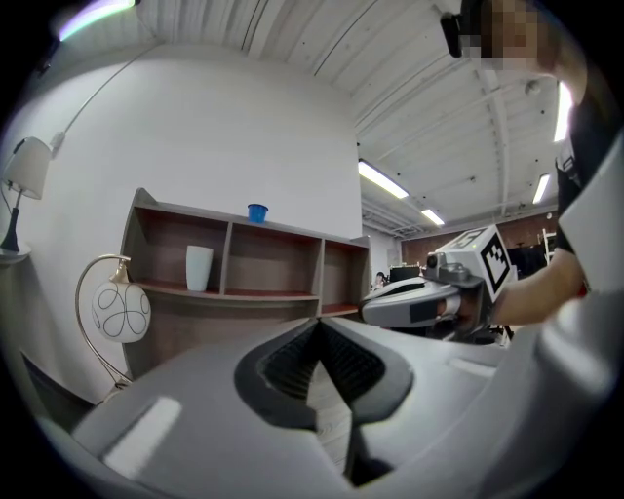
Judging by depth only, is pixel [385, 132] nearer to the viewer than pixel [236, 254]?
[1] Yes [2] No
2
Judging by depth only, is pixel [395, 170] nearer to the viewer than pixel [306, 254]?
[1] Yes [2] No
2
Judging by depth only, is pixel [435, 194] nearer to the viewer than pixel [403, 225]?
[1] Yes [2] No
1
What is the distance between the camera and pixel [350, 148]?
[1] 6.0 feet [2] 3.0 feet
2
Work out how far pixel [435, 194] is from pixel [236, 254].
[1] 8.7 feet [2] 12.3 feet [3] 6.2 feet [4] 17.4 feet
2
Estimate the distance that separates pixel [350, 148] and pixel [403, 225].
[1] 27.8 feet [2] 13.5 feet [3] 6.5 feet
2
